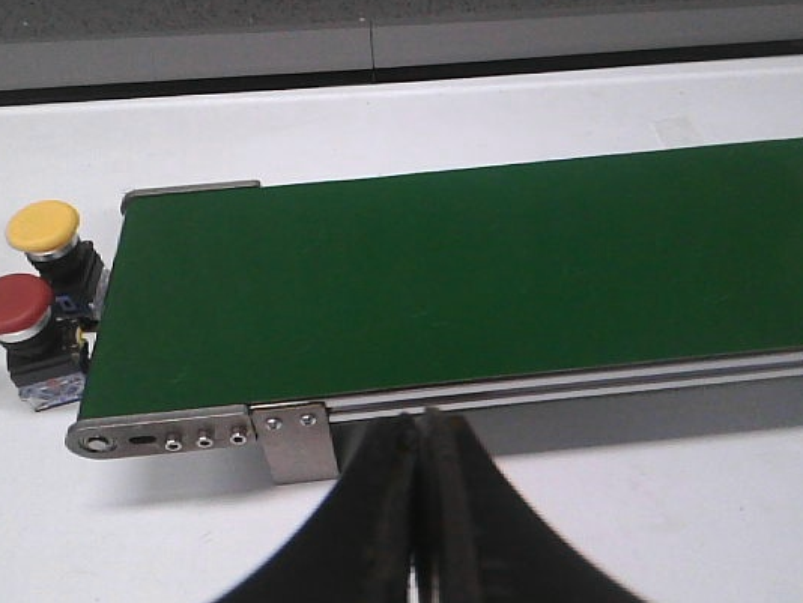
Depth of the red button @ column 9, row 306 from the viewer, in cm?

About 36.5 centimetres from the camera.

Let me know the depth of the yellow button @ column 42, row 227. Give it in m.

0.402 metres or so.

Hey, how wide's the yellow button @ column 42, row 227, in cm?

I'd estimate 3.7 centimetres.

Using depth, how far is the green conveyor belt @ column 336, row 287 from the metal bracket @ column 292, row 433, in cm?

About 7.7 centimetres.

